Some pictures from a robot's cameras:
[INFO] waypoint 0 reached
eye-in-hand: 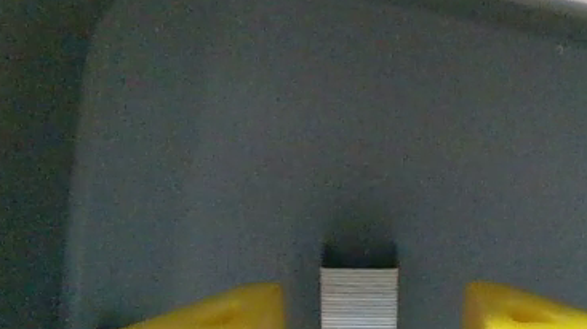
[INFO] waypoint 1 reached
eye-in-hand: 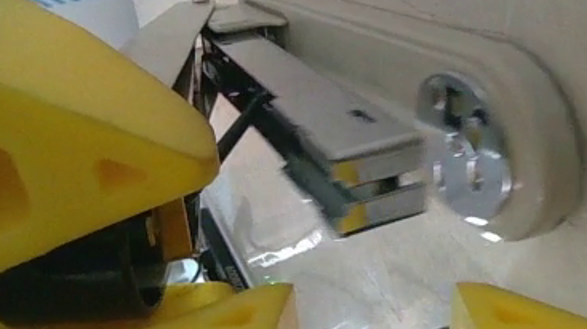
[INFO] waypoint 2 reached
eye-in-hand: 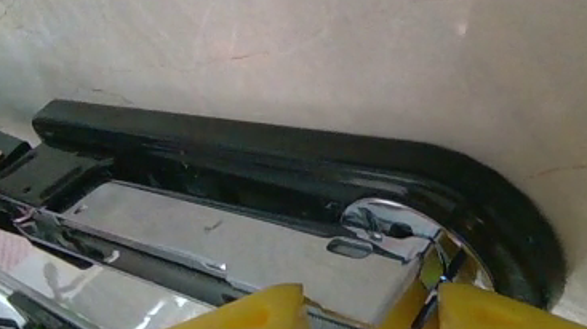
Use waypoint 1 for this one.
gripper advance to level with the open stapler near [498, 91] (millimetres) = 29
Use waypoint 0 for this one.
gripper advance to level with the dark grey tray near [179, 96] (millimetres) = 21
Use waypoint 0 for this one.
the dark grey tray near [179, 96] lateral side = left
